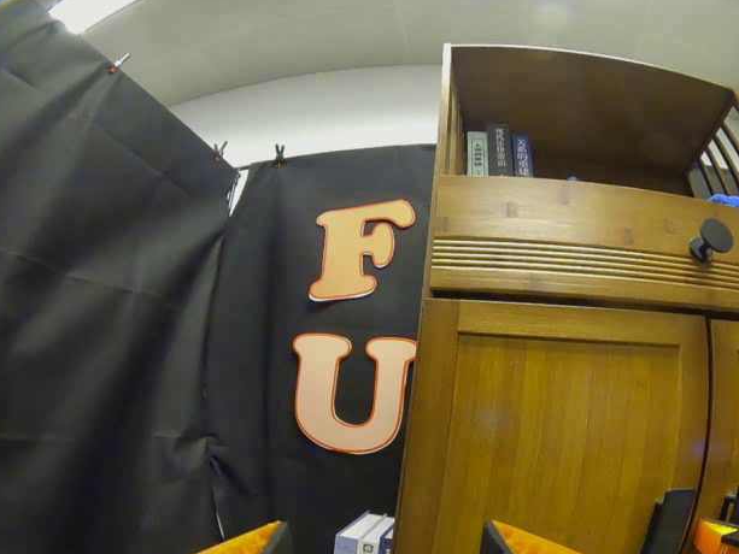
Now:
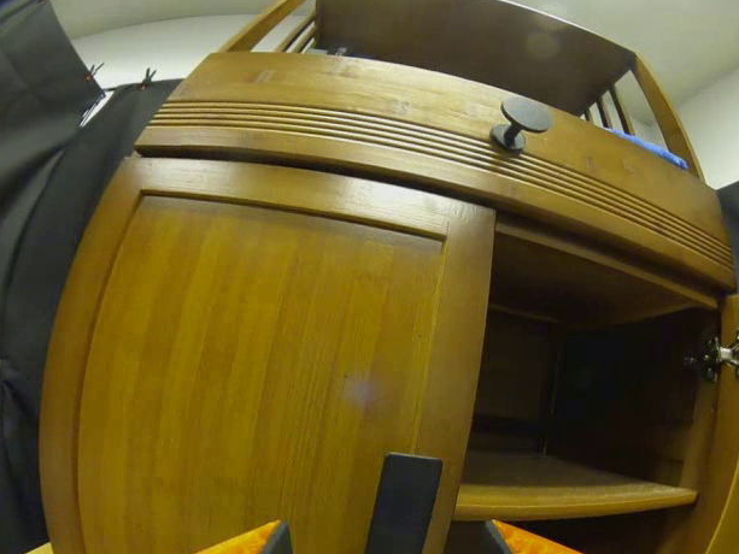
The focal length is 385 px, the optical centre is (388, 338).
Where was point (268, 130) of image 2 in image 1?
[539, 271]
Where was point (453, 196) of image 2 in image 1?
[678, 311]
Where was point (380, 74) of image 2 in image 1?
[595, 199]
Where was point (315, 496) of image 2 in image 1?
[610, 532]
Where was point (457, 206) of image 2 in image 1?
[681, 318]
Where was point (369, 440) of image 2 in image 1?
[644, 494]
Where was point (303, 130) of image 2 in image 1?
[565, 269]
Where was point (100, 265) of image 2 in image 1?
[439, 396]
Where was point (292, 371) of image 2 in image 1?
[599, 454]
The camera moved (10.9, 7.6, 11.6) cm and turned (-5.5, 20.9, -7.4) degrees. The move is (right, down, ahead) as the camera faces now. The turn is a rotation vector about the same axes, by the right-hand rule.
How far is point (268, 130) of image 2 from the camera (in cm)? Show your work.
Match in image 1: (539, 271)
Lens distortion: too large to triangulate
Depth by eye ≈ 22.2 cm
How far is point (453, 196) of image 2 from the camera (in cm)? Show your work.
Match in image 1: (678, 311)
Lens distortion: too large to triangulate
Depth by eye ≈ 24.3 cm
